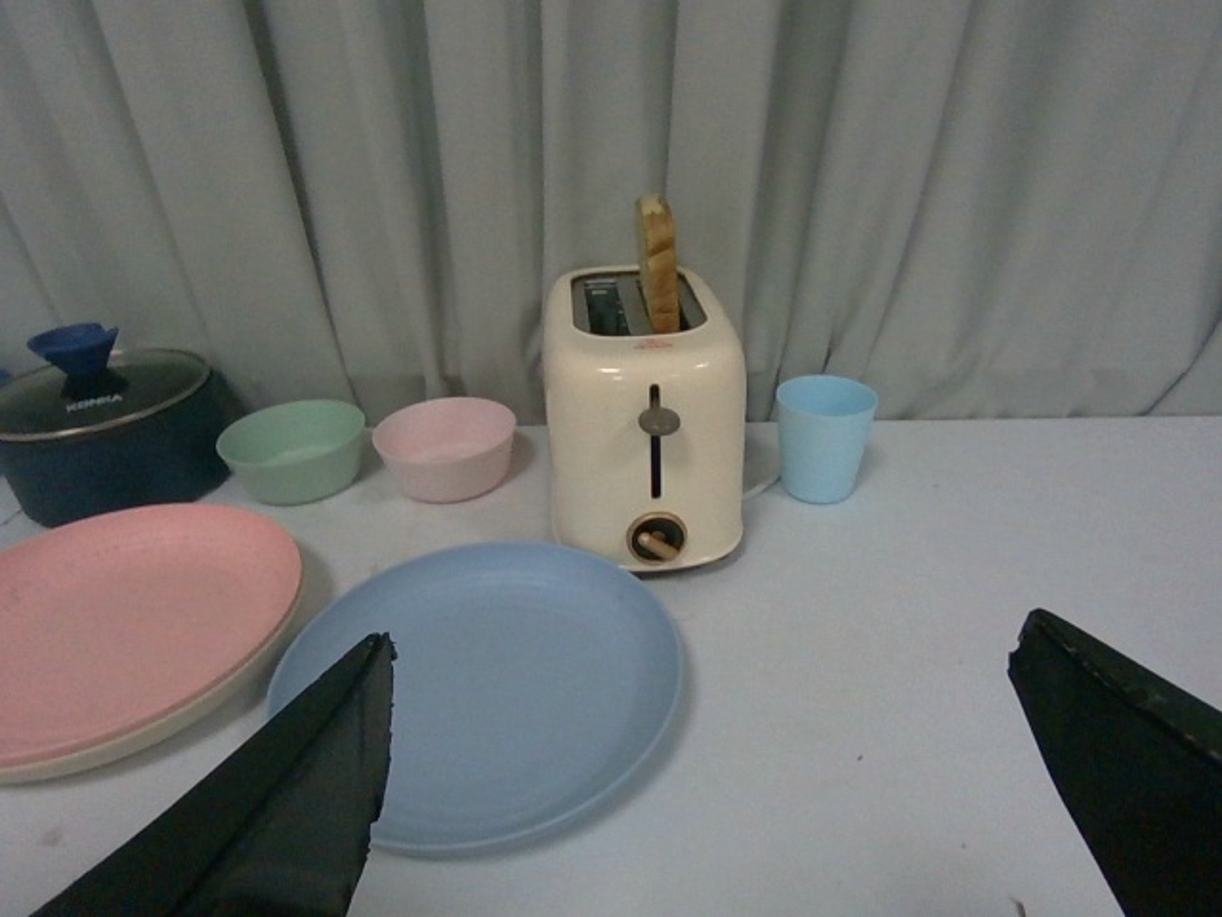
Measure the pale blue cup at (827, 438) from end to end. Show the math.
True span ≈ 10.4 cm
Edge pixels: (827, 375), (827, 503)
Apparent span = 503 - 375 = 128 px
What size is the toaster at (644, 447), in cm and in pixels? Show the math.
True span ≈ 18.5 cm
Edge pixels: (644, 304), (644, 570)
Apparent span = 570 - 304 = 266 px
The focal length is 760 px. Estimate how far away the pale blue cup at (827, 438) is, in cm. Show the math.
Depth = focal length · true span / apparent span = 760 · 10.4 / 128 = 61.8 cm
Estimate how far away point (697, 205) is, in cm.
59.2
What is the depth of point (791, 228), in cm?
61.7
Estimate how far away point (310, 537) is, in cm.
58.0
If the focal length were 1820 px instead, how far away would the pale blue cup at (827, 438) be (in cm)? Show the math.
Depth = focal length · true span / apparent span = 1820 · 10.4 / 128 = 147.9 cm
